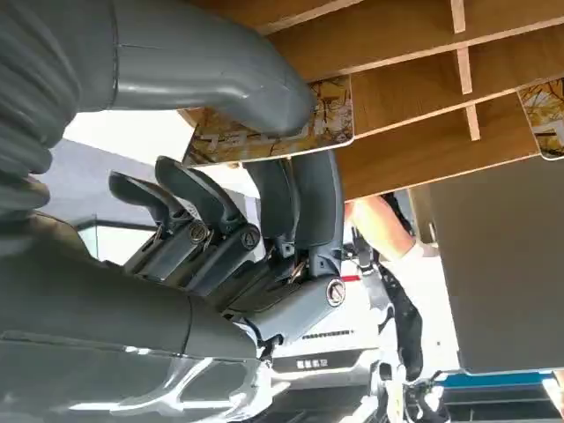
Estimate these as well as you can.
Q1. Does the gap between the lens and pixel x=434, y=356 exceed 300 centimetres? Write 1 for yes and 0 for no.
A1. 0

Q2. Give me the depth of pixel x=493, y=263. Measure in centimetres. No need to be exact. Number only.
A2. 25

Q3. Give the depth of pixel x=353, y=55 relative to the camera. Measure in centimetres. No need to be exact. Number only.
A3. 13

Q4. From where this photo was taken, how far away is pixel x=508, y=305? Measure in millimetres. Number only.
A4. 233

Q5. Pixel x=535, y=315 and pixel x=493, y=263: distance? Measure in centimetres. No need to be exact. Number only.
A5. 4

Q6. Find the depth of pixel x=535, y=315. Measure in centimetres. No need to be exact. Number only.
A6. 22

